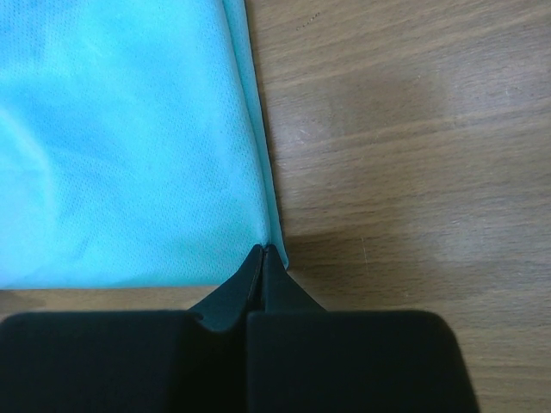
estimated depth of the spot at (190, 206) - 0.152 m
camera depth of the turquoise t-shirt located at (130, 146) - 0.155 m
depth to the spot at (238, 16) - 0.132 m
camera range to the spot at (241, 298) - 0.088 m
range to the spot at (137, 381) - 0.030 m
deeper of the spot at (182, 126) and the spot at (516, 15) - the spot at (182, 126)
